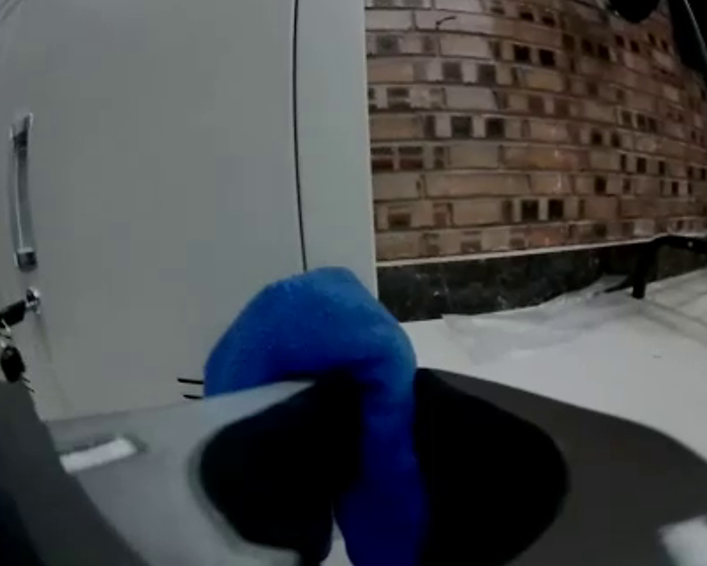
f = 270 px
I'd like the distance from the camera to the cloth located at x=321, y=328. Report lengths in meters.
0.092m
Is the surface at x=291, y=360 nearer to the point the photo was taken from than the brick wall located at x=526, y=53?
yes
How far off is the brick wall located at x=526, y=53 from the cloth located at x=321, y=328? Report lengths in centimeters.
70.8cm
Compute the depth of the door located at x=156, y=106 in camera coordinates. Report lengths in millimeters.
96mm
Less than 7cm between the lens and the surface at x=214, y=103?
no
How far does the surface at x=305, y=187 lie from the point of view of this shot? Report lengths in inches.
4.1in
